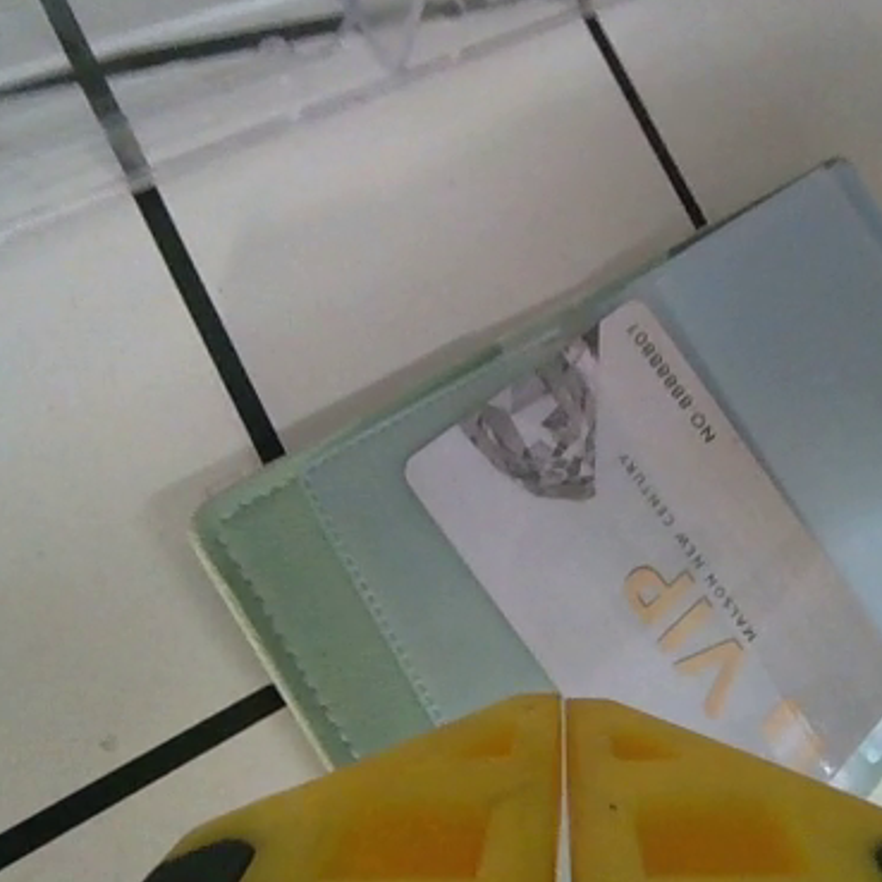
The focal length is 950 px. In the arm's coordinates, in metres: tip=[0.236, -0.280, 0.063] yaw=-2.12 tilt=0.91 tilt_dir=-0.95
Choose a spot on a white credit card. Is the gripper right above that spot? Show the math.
White credit card: at (625, 527)
Going straight down, the gripper lands at: (394, 744)
Offset right in the picture ≈ 0.034 m
Offset up in the picture ≈ 0.034 m
Picture right, in the arm's axes = (cos(yaw), sin(yaw)) = (cos(-2.12), sin(-2.12)) = (-0.522, -0.853)
Picture up, in the arm's axes = (-sin(yaw), cos(yaw)) = (0.853, -0.522)
Move = offset right × picture right + offset up × picture up = 0.034 × (-0.522, -0.853) + 0.034 × (0.853, -0.522) = (0.011, -0.047) m
New position = tip + move = (0.236, -0.280) + (0.011, -0.047) = (0.247, -0.327) m
Length of the move = √(0.011² + (-0.047)²) = 0.048 m
Lined up (within 0.02 m)? 0.048 ≥ 0.02, so no
